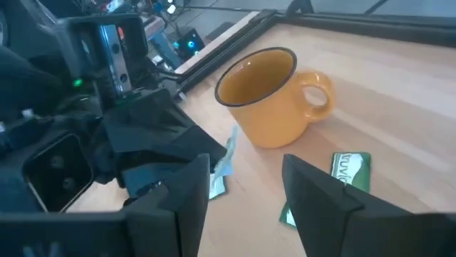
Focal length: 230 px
Input: If we cropped this photo down to only its right half, would the pale green packet at (350, 167) still be in it?
Output: yes
Input: To set a block down between the mug and the pale green packet at (350, 167) in the image, which side of the mug should it go on, left or right?
Output: right
Input: Reading the photo as a north-up map, which of the mug or the pale green packet at (350, 167) would you reach first when walking in from its northern edge?
Output: the mug
